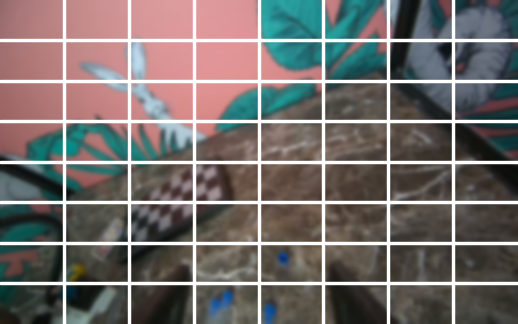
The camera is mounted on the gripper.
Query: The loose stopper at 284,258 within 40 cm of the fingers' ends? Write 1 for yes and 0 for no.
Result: 1
